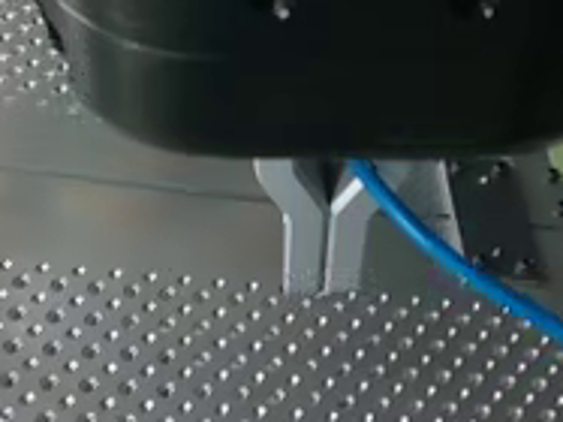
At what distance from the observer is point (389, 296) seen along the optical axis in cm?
55.0

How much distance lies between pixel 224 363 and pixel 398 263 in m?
0.14

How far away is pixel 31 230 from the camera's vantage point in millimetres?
517

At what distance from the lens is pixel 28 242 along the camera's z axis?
0.51 m

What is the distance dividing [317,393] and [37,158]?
218 mm

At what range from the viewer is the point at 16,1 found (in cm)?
62.6

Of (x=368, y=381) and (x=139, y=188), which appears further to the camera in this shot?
(x=139, y=188)

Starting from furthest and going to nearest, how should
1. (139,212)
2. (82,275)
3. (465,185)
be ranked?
(465,185) → (139,212) → (82,275)

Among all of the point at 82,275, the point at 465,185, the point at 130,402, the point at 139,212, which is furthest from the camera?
the point at 465,185

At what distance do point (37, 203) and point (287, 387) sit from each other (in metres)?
0.18

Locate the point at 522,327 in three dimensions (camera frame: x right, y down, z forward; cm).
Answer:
(14.7, 7.1, 56.1)

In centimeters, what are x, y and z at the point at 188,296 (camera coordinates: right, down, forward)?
(-5.3, 4.9, 51.5)

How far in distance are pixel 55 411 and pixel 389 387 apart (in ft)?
0.60

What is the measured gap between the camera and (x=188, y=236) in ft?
1.77

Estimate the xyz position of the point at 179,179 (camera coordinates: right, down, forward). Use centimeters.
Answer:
(-6.4, -2.0, 56.6)

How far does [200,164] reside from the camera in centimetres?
57.8

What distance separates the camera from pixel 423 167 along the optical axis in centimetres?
62.3

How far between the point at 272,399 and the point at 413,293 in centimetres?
11.8

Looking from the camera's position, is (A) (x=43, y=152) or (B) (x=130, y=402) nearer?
(B) (x=130, y=402)

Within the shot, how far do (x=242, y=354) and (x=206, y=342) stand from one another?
0.069 feet

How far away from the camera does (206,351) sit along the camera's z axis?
0.50 metres

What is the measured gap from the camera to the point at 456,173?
0.62 m

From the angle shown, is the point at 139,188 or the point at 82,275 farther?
the point at 139,188
